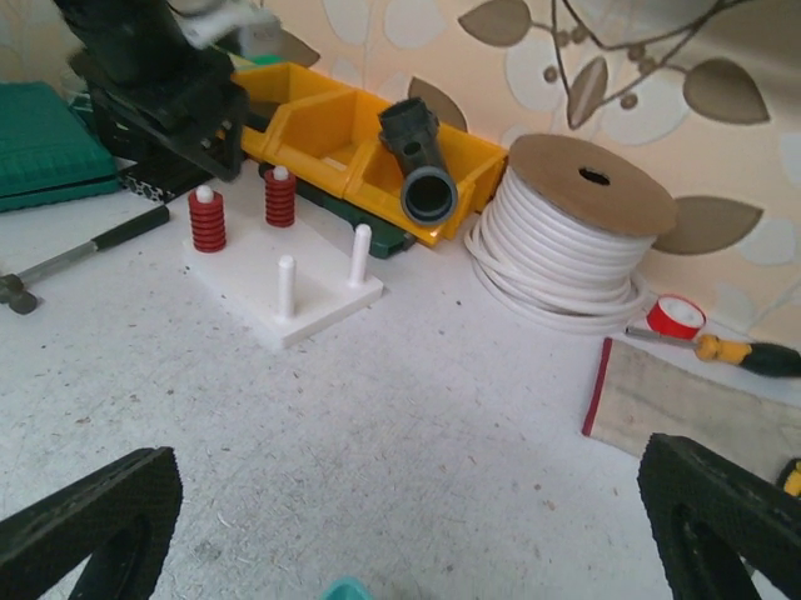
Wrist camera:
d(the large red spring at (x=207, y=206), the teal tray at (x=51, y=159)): 175mm
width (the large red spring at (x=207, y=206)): 29mm
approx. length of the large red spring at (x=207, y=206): 59mm
